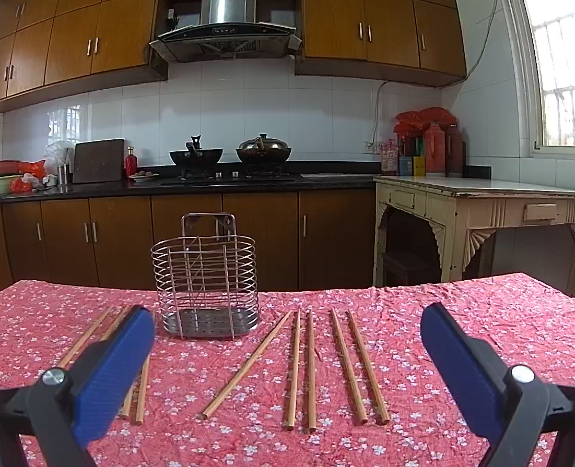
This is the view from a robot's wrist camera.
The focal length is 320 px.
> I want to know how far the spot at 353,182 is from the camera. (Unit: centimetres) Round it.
around 161 cm
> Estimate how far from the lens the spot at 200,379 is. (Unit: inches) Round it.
around 13 in
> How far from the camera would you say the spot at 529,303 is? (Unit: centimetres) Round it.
around 49 cm
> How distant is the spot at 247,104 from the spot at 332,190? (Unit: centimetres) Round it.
around 91 cm
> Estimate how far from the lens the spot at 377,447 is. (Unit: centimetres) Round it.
around 24 cm
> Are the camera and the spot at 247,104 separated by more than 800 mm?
yes
